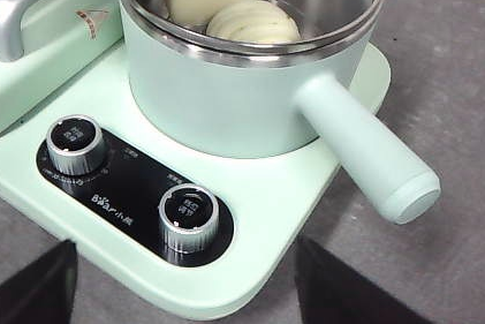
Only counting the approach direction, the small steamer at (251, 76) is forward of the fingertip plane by 6.2in.
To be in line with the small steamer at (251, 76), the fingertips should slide 1.3in right.
